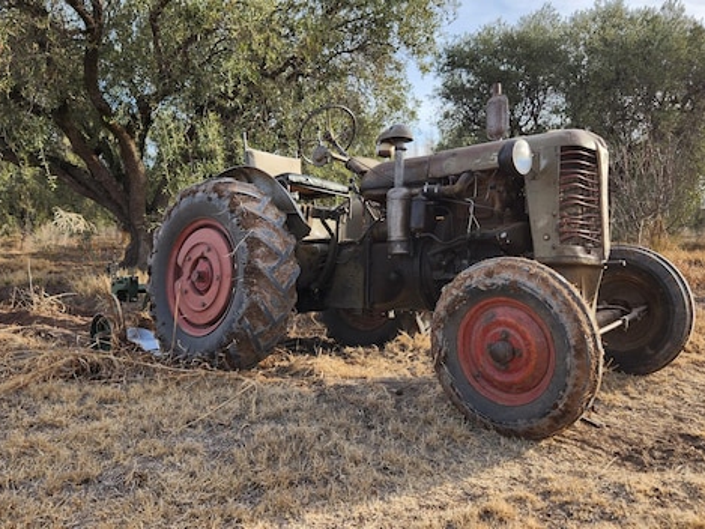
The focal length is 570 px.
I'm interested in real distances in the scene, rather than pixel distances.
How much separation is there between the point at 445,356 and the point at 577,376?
680 millimetres

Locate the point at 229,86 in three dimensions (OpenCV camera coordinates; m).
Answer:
(-1.78, -2.60, 8.55)

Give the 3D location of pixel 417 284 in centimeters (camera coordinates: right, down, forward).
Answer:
(44, 14, 387)

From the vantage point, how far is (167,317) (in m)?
4.31

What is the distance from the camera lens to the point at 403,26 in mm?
9299

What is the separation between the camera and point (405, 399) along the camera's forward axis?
11.0 ft

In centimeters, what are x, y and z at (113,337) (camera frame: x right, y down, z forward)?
(-179, 55, 447)

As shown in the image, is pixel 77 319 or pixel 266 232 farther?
pixel 77 319

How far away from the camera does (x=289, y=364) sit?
4.34 meters

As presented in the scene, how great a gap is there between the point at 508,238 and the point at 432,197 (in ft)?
1.85

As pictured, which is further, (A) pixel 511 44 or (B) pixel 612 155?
(A) pixel 511 44

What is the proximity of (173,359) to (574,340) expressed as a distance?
2.73 meters

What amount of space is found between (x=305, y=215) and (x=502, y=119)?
172 centimetres

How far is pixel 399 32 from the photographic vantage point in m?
9.44

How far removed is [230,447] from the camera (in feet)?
8.56

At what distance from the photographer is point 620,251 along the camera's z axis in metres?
3.98

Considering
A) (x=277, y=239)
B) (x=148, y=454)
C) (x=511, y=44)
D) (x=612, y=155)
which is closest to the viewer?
(x=148, y=454)

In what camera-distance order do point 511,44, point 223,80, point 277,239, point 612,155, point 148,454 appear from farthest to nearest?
1. point 511,44
2. point 612,155
3. point 223,80
4. point 277,239
5. point 148,454

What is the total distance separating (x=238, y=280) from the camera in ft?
12.2

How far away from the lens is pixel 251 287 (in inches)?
143

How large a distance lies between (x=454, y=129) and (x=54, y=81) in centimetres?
1122

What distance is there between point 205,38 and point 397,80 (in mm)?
3564

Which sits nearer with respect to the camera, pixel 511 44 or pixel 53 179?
pixel 53 179
